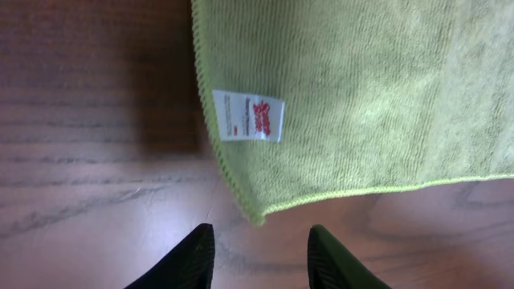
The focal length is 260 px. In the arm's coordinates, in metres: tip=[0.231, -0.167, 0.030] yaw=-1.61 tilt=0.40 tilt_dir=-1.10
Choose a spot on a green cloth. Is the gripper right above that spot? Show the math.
Green cloth: pixel (388, 71)
Going straight down, the gripper lands at: (230, 193)
Offset right in the picture: about 0.088 m
Offset up in the picture: about 0.059 m
Picture right, in the arm's axes = (cos(yaw), sin(yaw)) = (cos(-1.61), sin(-1.61)) = (-0.039, -0.999)
Picture up, in the arm's axes = (-sin(yaw), cos(yaw)) = (0.999, -0.039)
Move = offset right * picture right + offset up * picture up = 0.088 * (-0.039, -0.999) + 0.059 * (0.999, -0.039) = (0.056, -0.090) m
Target = tip + move = (0.231, -0.167) + (0.056, -0.090) = (0.287, -0.257) m
Length of the move = sqrt(0.056^2 + (-0.090)^2) = 0.106 m
Lined up (within 0.02 m)? 0.106 >= 0.02, so no
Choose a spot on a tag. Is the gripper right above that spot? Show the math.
Tag: pixel (250, 112)
Going straight down, the gripper lands at: (230, 193)
Offset right in the picture: about 0.011 m
Offset up in the picture: about 0.039 m
Picture right, in the arm's axes = (cos(yaw), sin(yaw)) = (cos(-1.61), sin(-1.61)) = (-0.039, -0.999)
Picture up, in the arm's axes = (-sin(yaw), cos(yaw)) = (0.999, -0.039)
Move = offset right * picture right + offset up * picture up = 0.011 * (-0.039, -0.999) + 0.039 * (0.999, -0.039) = (0.039, -0.013) m
Target = tip + move = (0.231, -0.167) + (0.039, -0.013) = (0.270, -0.180) m
Length of the move = sqrt(0.039^2 + (-0.013)^2) = 0.041 m
Lined up (within 0.02 m)? 0.041 >= 0.02, so no
